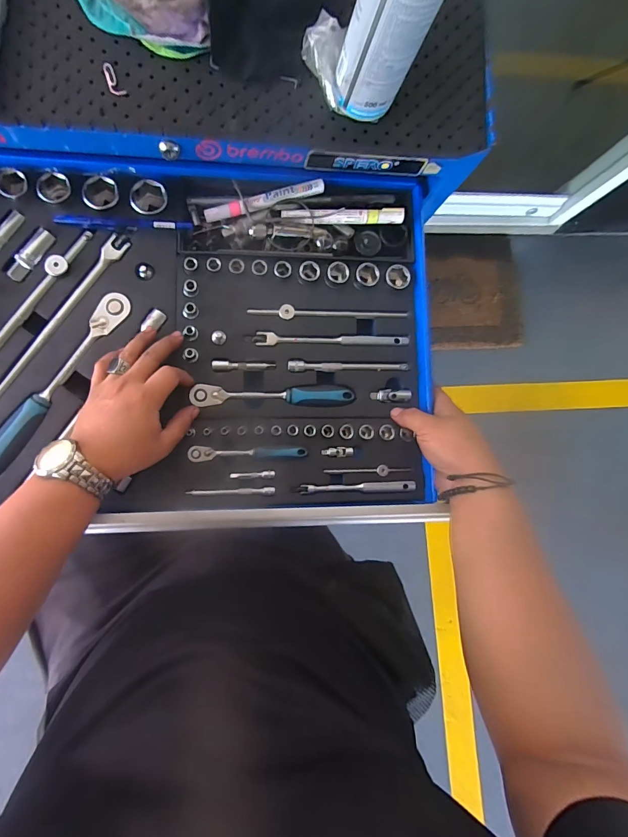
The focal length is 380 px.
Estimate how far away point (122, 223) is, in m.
0.42
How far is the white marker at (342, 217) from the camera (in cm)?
44.2
